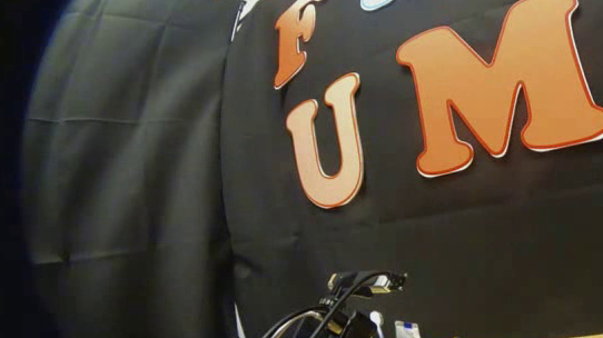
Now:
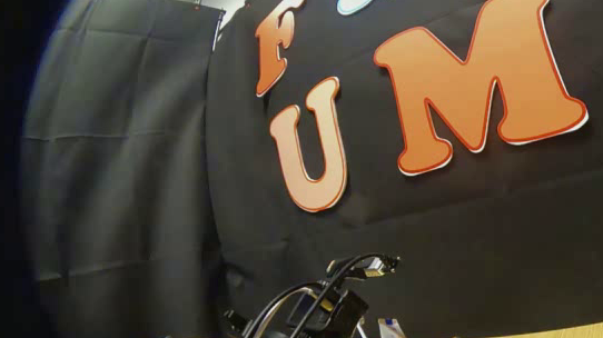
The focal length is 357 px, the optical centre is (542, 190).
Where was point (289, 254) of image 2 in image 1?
[300, 249]
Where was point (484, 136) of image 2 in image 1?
[506, 141]
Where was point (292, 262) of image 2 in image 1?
[302, 258]
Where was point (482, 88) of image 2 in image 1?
[506, 92]
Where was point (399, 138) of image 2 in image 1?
[419, 139]
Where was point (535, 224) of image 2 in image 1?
[554, 231]
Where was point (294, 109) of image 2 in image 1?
[312, 104]
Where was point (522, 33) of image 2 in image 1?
[549, 38]
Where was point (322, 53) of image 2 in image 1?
[342, 48]
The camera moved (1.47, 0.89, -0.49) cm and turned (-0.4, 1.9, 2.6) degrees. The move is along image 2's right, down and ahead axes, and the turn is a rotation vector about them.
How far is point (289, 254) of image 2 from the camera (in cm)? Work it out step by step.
Match in image 1: (300, 249)
Lens distortion: too large to triangulate
Depth by eye ≈ 75.6 cm
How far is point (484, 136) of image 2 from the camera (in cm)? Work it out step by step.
Match in image 1: (506, 141)
Lens distortion: too large to triangulate
Depth by eye ≈ 57.6 cm
